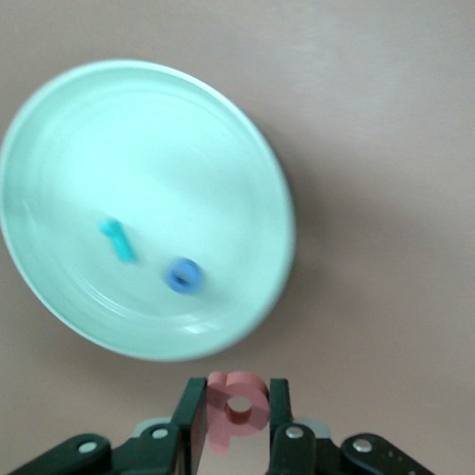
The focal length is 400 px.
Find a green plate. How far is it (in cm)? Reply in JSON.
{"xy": [127, 143], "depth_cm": 26.0}
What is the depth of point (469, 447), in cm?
30.8
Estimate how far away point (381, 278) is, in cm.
27.3
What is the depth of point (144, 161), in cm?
26.3
